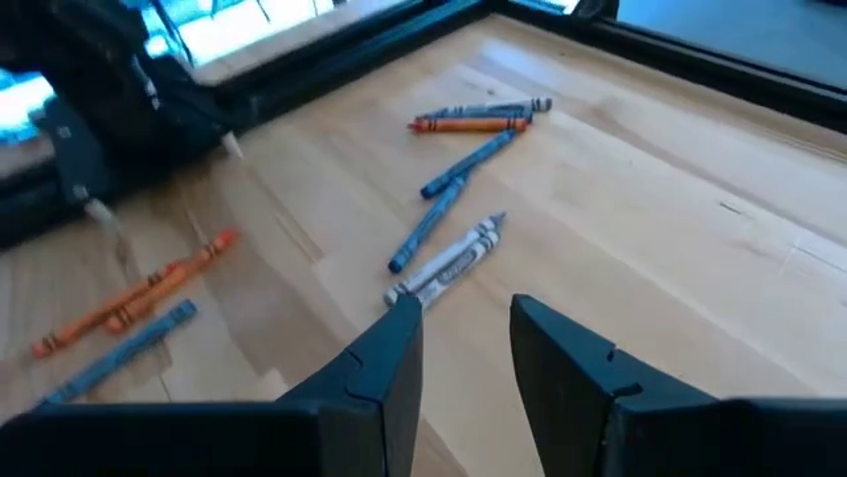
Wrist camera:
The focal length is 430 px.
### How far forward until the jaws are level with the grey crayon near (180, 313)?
12.0 centimeters

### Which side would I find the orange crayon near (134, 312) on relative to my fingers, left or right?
left

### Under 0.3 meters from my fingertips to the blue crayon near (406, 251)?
yes

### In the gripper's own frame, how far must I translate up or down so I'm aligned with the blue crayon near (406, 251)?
down: 4.0 centimeters

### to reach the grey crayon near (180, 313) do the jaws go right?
no

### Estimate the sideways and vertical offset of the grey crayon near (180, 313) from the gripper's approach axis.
left: 15.7 centimeters / down: 7.2 centimeters

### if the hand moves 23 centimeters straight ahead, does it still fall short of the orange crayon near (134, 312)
no

